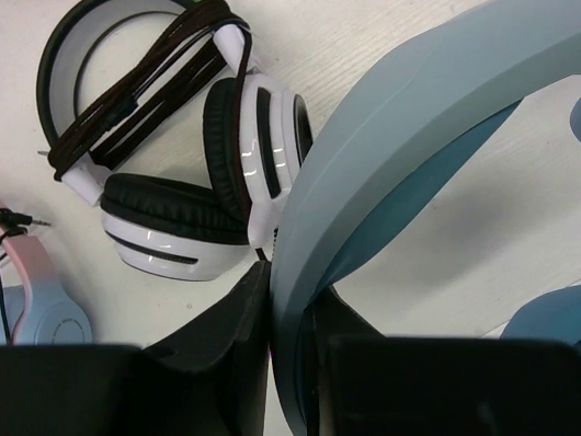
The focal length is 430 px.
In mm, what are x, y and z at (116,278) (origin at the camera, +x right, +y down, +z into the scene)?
(-139, 49, 346)

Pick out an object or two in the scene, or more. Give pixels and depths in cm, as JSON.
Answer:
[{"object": "padded headband", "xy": [411, 100], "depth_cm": 8.5}]

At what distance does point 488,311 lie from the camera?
13.17 inches

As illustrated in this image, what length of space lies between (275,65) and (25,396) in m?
0.31

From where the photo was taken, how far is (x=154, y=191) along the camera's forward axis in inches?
9.53

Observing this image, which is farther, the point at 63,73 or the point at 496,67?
the point at 63,73

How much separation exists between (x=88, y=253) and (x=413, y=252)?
258mm

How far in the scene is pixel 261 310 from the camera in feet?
0.34

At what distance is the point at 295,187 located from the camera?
11.1cm

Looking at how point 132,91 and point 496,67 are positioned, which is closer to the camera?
point 496,67

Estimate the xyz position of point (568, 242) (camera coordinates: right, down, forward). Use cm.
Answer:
(21.7, 1.9, 32.4)

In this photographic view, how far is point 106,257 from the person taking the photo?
34.4 cm

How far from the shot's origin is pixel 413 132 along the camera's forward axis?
0.267 ft

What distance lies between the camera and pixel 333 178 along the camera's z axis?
0.09 meters

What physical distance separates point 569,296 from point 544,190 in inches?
6.31

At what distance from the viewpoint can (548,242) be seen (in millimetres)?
325

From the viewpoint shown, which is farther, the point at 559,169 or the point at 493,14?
the point at 559,169

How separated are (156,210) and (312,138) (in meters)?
0.14
